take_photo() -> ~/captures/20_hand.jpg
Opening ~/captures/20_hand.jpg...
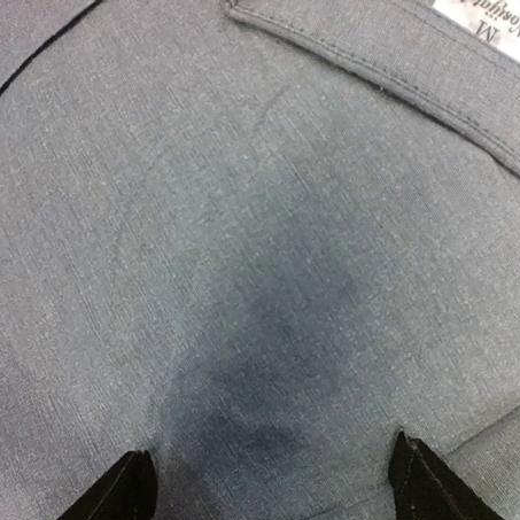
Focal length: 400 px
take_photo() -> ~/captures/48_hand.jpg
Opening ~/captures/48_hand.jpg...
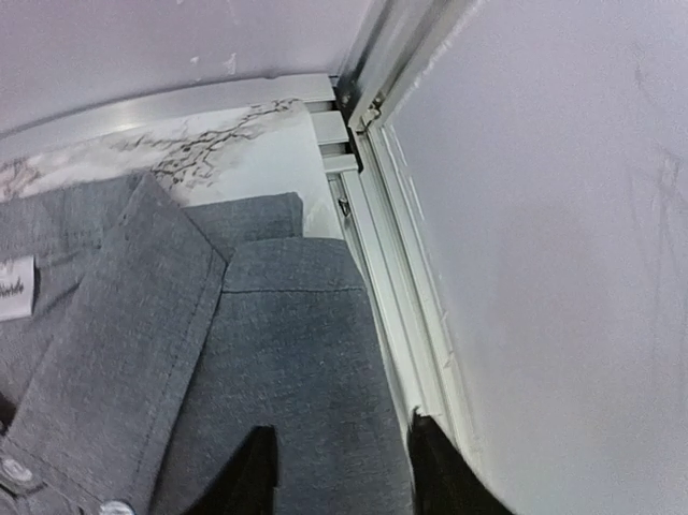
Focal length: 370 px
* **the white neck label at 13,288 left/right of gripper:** left
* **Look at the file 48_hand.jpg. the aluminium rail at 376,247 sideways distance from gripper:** right by 2.0 cm
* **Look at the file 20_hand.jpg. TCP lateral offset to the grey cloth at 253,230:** left by 0.4 cm
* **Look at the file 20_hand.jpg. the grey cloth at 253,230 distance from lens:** 9.9 cm
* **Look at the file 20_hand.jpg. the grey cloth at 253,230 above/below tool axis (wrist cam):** up by 5.4 cm
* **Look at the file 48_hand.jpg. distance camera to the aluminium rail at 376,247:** 18.0 cm
